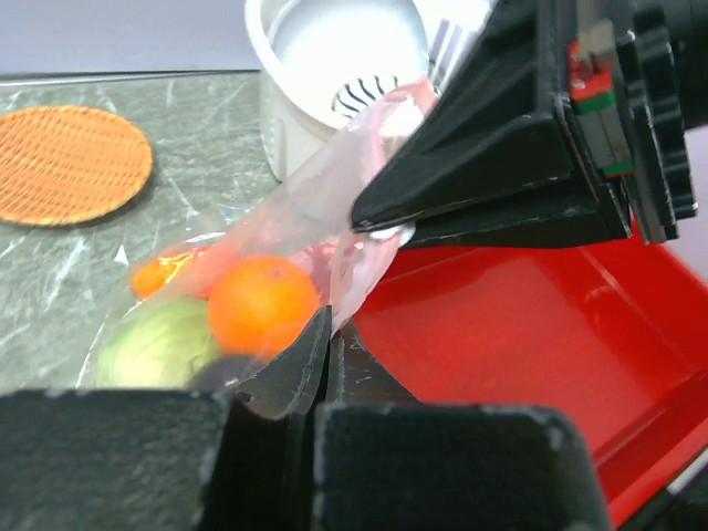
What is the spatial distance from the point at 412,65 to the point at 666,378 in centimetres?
51.7

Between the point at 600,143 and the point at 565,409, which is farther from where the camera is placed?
the point at 565,409

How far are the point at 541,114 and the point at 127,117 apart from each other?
56.4 cm

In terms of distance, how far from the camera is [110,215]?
0.444m

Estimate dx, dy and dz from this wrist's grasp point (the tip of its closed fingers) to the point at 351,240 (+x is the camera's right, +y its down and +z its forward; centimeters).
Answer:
(0.5, -2.8, 1.3)

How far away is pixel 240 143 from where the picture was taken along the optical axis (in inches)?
21.83

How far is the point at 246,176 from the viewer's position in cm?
52.2

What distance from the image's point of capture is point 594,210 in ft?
0.396

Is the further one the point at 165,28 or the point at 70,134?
the point at 165,28

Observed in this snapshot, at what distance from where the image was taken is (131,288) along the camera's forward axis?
1.314 ft

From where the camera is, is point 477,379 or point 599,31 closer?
point 599,31

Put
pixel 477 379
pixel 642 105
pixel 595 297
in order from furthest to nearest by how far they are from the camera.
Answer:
pixel 595 297 → pixel 477 379 → pixel 642 105

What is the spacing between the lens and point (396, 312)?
1.474 ft

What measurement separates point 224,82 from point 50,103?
220mm

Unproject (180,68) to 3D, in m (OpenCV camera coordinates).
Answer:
(-0.255, -0.298, 0.638)

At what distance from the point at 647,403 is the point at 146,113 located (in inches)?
26.57

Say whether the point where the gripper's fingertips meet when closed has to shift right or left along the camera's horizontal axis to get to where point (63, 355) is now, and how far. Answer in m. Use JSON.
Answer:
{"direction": "left", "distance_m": 0.232}

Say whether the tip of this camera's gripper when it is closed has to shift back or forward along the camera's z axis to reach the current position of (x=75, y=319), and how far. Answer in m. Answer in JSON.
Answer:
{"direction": "forward", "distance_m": 0.223}

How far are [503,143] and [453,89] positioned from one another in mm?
48

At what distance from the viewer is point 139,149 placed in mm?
480

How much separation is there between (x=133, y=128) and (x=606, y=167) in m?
0.516

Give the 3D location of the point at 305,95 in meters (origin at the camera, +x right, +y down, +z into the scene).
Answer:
(-0.040, -0.147, 0.367)

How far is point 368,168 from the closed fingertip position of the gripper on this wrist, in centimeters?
6.7

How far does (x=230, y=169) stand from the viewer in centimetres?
52.2

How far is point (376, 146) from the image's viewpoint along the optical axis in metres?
0.179

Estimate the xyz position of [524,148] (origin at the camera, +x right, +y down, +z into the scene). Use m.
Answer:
(0.043, -0.030, 0.108)

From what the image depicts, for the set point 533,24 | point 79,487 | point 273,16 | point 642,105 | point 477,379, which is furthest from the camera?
point 273,16
